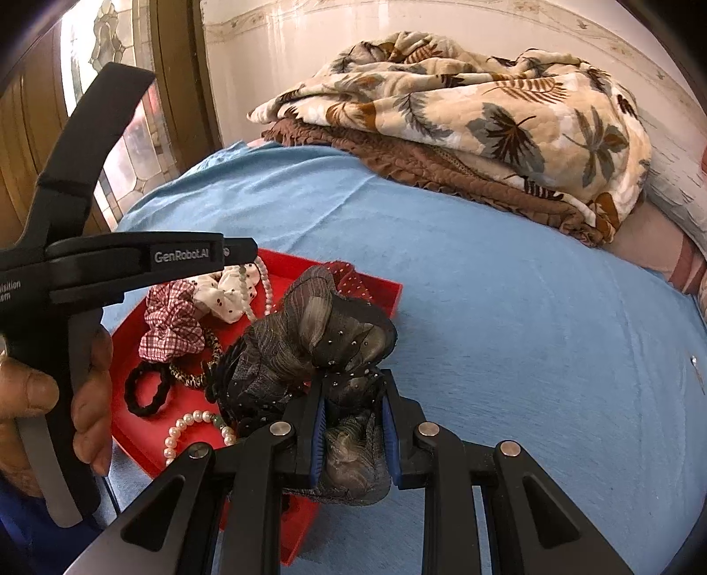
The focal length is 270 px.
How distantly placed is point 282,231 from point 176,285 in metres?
0.182

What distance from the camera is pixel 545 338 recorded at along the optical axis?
237 millimetres

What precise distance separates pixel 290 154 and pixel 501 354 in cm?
53.4

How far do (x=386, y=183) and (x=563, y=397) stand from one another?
0.442 m

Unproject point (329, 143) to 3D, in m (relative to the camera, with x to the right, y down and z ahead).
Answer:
(-0.045, -0.369, 0.539)

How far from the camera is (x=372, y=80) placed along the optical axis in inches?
16.54

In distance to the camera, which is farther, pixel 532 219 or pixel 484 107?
pixel 532 219

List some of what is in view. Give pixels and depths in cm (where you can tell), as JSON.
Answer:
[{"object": "black hair tie", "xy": [146, 389]}, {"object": "pearl necklace", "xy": [265, 283]}, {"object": "dark grey fabric hair accessory", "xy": [318, 345], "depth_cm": 11.6}, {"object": "white dotted scrunchie", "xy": [221, 296], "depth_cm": 23.1}, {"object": "folded leaf-print blanket", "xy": [464, 119], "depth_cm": 34.1}, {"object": "checked scrunchie", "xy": [170, 323], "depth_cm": 20.2}]

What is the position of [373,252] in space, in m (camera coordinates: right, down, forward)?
(0.030, -0.065, 0.328)

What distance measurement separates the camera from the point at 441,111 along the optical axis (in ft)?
1.172

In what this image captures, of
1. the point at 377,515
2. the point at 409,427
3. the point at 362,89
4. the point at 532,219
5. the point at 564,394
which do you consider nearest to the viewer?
the point at 409,427

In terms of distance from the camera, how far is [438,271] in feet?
1.005

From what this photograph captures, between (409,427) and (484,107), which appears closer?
(409,427)

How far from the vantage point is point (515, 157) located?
0.335m

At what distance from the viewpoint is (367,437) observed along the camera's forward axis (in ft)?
0.315

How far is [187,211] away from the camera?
0.424 metres

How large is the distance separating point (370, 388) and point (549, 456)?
19.2cm

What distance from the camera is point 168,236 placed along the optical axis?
3.00 inches
